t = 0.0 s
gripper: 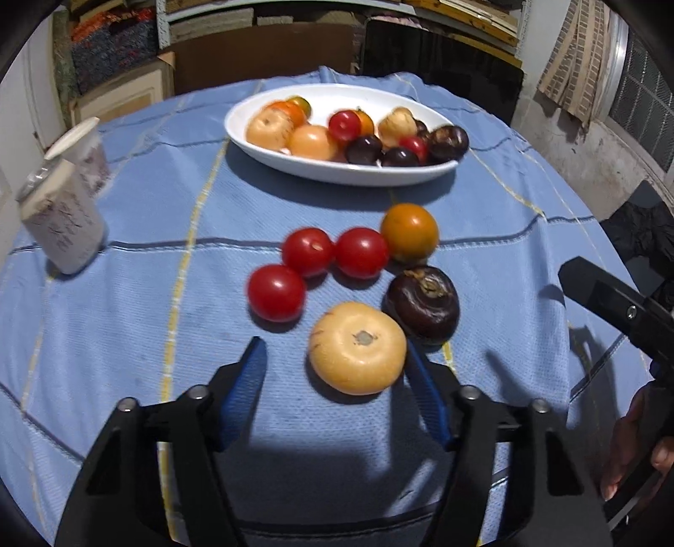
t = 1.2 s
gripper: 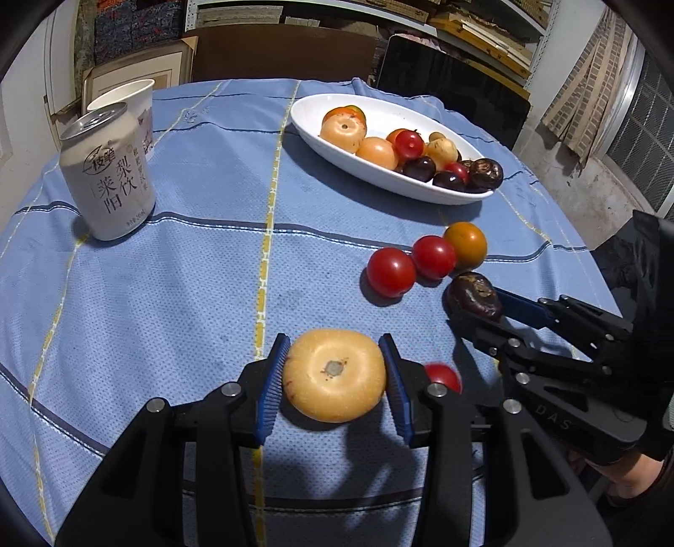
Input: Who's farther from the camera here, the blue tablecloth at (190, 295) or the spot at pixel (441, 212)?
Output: the spot at pixel (441, 212)
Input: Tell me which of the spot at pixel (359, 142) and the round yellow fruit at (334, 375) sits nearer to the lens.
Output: the round yellow fruit at (334, 375)
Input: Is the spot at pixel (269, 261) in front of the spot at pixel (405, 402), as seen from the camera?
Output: no
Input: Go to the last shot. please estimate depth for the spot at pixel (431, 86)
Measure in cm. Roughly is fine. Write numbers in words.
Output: ninety-four centimetres
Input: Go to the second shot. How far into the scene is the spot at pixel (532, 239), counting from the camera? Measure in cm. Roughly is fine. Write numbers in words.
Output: twenty-five centimetres
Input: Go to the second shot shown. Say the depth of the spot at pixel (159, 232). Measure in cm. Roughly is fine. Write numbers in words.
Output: fifteen centimetres
